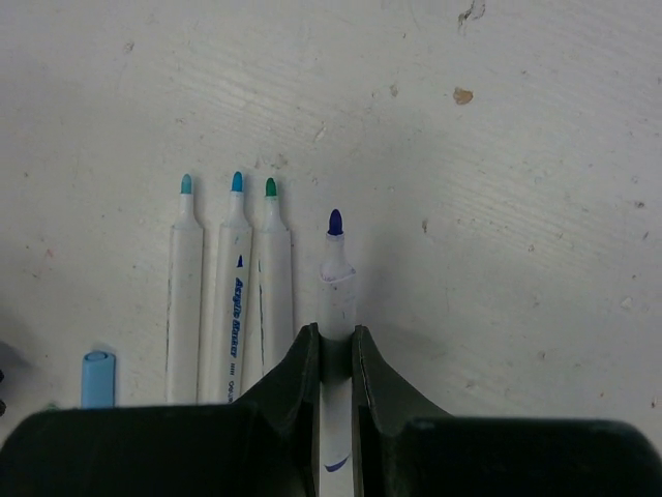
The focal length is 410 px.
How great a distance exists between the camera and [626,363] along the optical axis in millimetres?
151

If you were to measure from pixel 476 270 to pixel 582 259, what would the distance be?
38 mm

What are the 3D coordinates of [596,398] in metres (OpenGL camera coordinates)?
(0.099, -0.055, -0.155)

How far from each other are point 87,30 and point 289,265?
0.400 ft

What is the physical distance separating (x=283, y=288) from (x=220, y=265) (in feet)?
0.087

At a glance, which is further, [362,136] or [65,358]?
[65,358]

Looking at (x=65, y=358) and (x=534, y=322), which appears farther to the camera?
(x=65, y=358)

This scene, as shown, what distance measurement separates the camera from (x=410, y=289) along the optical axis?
0.517 ft

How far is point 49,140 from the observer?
0.553 ft

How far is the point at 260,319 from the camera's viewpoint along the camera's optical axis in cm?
16.9

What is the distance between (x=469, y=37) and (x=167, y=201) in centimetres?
13.0

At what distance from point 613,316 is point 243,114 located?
0.518 feet

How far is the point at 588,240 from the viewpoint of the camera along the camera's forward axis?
0.478ft

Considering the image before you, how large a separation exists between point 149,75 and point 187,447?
162 millimetres

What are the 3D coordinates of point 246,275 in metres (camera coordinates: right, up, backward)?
(-0.037, -0.008, -0.162)

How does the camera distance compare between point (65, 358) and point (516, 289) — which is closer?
point (516, 289)

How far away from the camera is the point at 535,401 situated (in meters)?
0.158

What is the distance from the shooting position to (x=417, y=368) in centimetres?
16.3

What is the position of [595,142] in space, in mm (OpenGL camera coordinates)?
(89, 39, -140)

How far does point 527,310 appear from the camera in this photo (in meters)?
0.153

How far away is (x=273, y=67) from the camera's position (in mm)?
151
